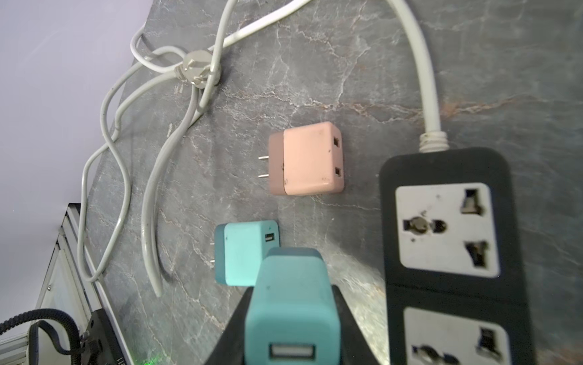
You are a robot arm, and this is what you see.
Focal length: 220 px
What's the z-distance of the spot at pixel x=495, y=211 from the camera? About 3.5 in.
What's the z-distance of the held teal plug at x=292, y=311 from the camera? About 2.4 in.
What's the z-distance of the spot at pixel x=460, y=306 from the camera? About 3.7 in.
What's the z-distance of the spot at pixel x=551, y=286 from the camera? About 4.0 in.
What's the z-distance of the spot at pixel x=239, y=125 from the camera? About 8.3 in.
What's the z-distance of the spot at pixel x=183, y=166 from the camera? About 9.9 in.
